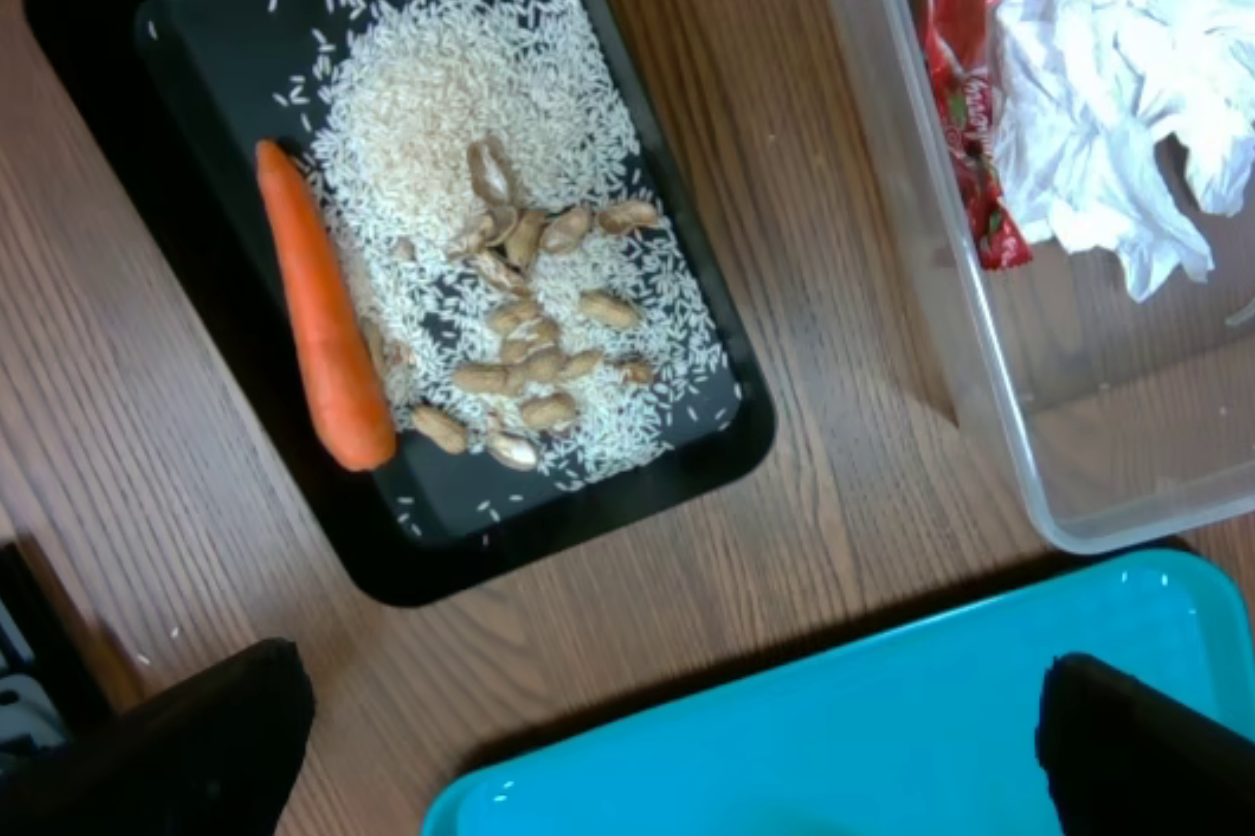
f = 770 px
[request] Is the carrot over 4 cm across?
[reply] no
[request] With the red wrapper as the goal, is the required motion of the carrot to the left or to the right in the image?
[reply] right
[request] how far and which way, in camera directions (left/right, up/down, forward/back), is the red wrapper near x=967, y=112 from the rice near x=472, y=65? Give it in centimetres.
[reply] right 18.2 / down 2.8 / back 2.6
[request] hey, quick one: which side does the black tray near x=420, y=543 need to scoot toward to be centred horizontally in the picture?
[reply] right
[request] On the screen, to get to the red wrapper, which vertical direction does the carrot need to take?
[reply] up
